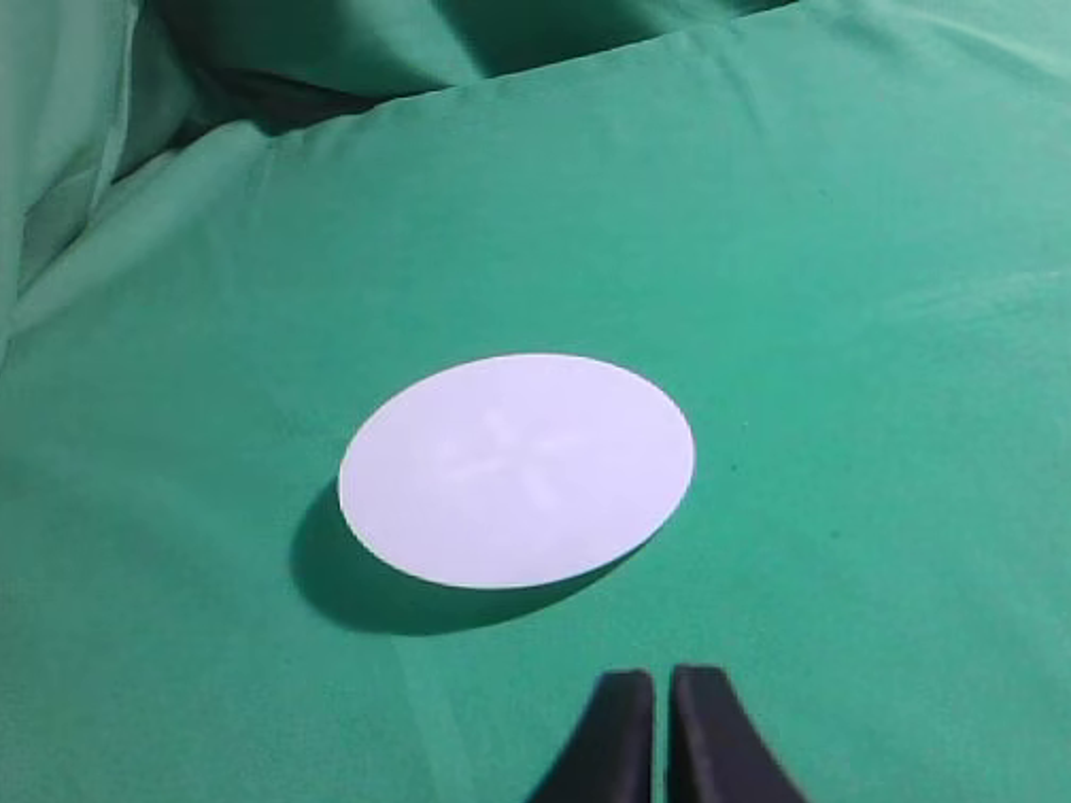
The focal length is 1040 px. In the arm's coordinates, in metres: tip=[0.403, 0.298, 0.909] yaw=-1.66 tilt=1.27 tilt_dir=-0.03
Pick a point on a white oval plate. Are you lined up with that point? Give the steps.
White oval plate: pixel (519, 470)
Where the gripper would land if lowered vertically: below the image
Error right in the image ≈ -0.067 m
Error up in the image ≈ 0.198 m
Image right, in the arm's axes = (cos(yaw), sin(yaw)) = (cos(-1.66), sin(-1.66)) = (-0.089, -0.996)
Image up, in the arm's axes = (-sin(yaw), cos(yaw)) = (0.996, -0.089)
Move = error right * image right + error up * image up = -0.067 * (-0.089, -0.996) + 0.198 * (0.996, -0.089) = (0.203, 0.049) m
New position = tip + move = (0.403, 0.298) + (0.203, 0.049) = (0.606, 0.347) m
Distance to move = sqrt(0.203^2 + 0.049^2) = 0.209 m
Lined up (within 0.02 m)? 0.209 >= 0.02, so no
